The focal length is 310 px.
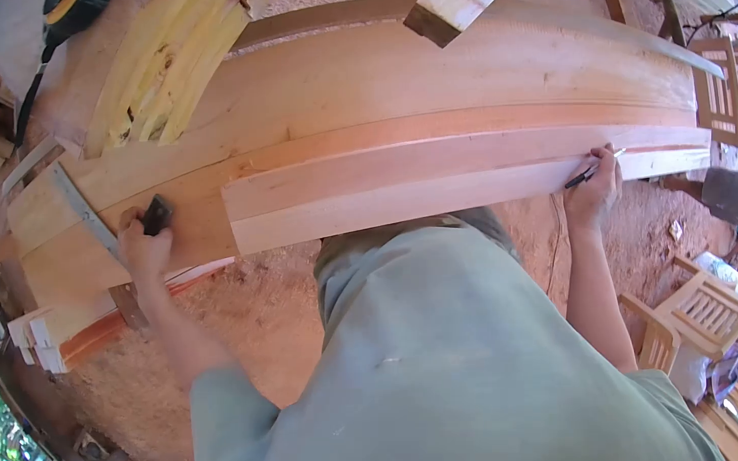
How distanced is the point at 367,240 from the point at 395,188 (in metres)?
0.096

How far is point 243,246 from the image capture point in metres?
0.419

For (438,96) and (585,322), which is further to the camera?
(438,96)

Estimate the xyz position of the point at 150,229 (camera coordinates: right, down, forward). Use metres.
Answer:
(-0.367, -0.004, 0.427)

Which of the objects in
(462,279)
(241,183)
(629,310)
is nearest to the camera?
(462,279)

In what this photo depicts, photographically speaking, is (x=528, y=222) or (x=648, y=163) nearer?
(x=648, y=163)

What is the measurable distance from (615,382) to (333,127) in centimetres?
44.6

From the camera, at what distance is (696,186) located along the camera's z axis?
3.373 ft

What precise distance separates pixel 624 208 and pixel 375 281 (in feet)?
6.011

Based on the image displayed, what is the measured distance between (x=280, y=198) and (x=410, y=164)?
0.178 metres

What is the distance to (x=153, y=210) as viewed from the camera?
1.354 ft

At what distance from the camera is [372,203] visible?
417mm

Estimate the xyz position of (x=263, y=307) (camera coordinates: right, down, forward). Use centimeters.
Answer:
(-51.6, 36.5, 141.5)

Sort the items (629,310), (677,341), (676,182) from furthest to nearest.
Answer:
(629,310), (676,182), (677,341)

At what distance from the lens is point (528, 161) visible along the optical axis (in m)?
0.406

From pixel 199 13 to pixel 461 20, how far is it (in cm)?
22.5

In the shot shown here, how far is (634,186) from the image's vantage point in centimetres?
129.7

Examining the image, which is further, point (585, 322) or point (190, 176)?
point (190, 176)

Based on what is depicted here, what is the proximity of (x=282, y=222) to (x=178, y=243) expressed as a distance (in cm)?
21.2

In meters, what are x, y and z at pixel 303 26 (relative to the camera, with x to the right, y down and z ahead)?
(-0.104, -0.298, 0.379)

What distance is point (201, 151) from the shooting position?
1.369 ft

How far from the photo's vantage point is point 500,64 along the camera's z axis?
0.409 m

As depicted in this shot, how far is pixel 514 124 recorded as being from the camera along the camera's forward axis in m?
0.439
